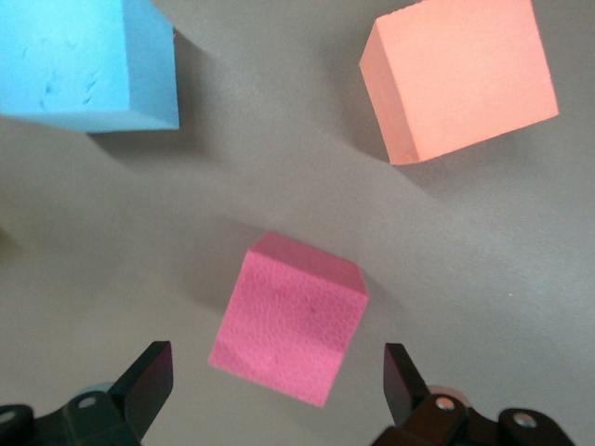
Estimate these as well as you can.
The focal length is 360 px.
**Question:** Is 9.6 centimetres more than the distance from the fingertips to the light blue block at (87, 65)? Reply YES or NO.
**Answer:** NO

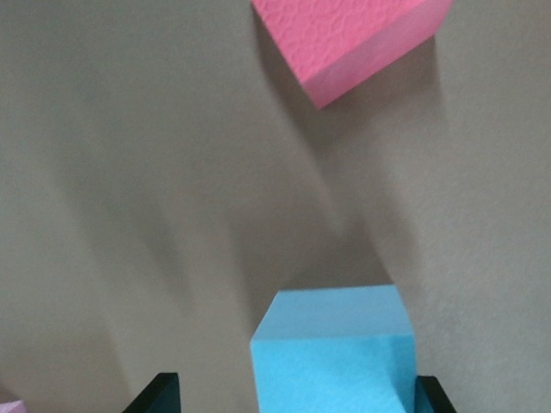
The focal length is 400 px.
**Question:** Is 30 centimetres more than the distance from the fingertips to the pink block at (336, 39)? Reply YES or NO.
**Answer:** YES

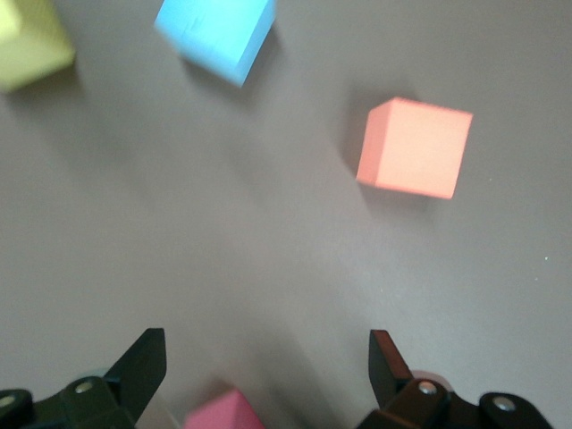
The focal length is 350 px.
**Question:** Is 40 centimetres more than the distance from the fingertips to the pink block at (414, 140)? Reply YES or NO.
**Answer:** YES

